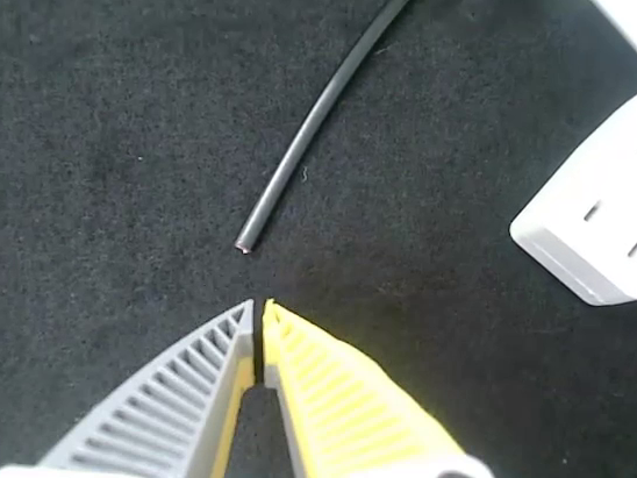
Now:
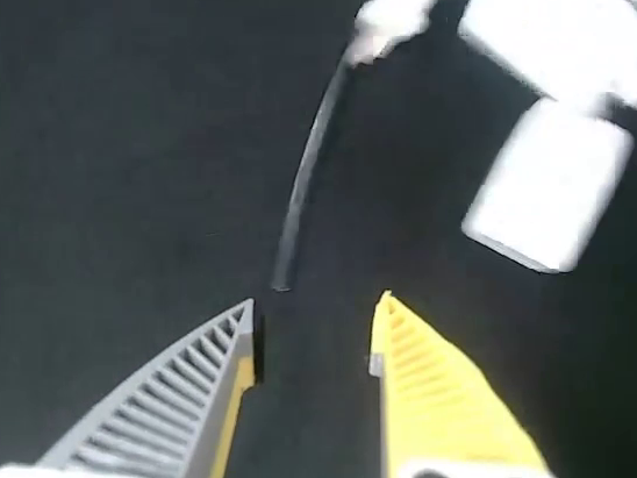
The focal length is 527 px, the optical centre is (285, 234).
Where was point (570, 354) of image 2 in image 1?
[608, 428]
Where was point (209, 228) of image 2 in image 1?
[166, 146]
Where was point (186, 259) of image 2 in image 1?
[122, 180]
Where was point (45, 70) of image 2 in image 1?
out of view
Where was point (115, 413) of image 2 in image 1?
on the gripper
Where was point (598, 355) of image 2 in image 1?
out of view
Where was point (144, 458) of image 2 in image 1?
on the gripper
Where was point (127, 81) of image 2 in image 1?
out of view
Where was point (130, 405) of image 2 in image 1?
on the gripper
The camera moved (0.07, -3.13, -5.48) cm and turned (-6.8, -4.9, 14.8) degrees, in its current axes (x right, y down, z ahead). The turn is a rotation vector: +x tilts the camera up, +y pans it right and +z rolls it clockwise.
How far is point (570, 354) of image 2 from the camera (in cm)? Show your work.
In image 1: (608, 428)
Lens distortion: small
Corrected for the turn = (608, 428) rotated by (6.8, 4.9, -14.8) degrees = (696, 274)
Parallax in x = 696 - 570 = 126 px
Pixels from centre = 696 - 285 = 411 px
Depth = (focal length · move right - pixels from centre · move ahead) / parallax = (527 · 0.07 - 411 · (-5.48)) / 126 = (36.89 - (-2252.28)) / 126 = 2289.17 / 126 = 18.2 cm
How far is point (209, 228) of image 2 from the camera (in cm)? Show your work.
In image 1: (166, 146)
Lens distortion: small
Corrected for the turn = (166, 146) rotated by (6.8, 4.9, -14.8) degrees = (183, 111)
Parallax in y = 111 - 228 = -117 px
Pixels from centre = 111 - 234 = -123 px
Depth = (focal length · move down - pixels from centre · move ahead) / parallax = (527 · (-3.13) - (-123) · (-5.48)) / (-117) = (-1649.51 - 674.04) / (-117) = -2323.55 / (-117) = 19.9 cm
